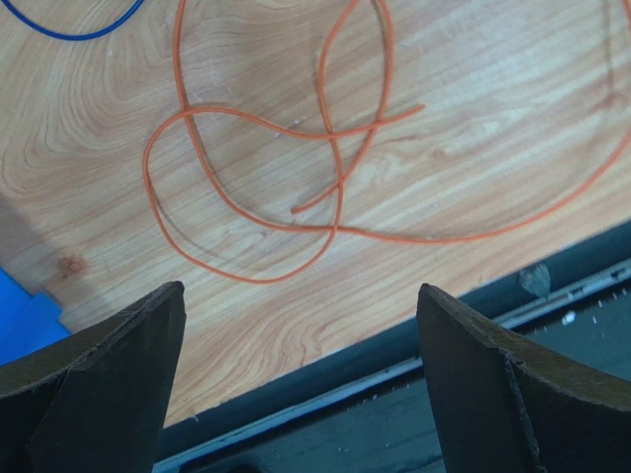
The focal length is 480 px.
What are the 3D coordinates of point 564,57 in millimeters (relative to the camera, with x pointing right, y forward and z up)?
(100, 192, 72)

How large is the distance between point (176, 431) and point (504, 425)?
0.260m

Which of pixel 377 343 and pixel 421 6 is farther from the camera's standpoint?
pixel 377 343

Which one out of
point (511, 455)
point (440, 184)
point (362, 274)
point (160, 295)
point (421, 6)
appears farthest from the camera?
point (362, 274)

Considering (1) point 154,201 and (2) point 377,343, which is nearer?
(1) point 154,201

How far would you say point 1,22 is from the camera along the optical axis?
0.186 m

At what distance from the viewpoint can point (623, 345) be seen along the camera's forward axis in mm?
254

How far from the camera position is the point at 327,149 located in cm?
20.9

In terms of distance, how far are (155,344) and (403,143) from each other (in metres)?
0.138

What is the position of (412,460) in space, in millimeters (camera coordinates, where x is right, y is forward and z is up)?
(60, 294, -139)

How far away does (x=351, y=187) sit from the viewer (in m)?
0.218

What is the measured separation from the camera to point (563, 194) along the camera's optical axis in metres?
0.219

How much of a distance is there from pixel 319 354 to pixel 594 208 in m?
0.154

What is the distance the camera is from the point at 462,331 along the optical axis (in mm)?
108

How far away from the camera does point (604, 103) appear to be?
0.200m

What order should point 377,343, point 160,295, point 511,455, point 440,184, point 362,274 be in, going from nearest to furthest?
point 511,455 < point 160,295 < point 440,184 < point 362,274 < point 377,343

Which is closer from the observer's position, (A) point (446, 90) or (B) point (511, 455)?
(B) point (511, 455)

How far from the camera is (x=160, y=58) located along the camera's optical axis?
7.57 inches

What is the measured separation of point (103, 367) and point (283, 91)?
14.2 cm

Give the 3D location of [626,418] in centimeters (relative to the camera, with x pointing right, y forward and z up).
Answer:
(3.5, 5.4, -2.1)

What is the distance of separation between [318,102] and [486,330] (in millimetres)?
129

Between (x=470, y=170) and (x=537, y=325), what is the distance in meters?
0.099

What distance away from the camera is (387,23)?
186mm
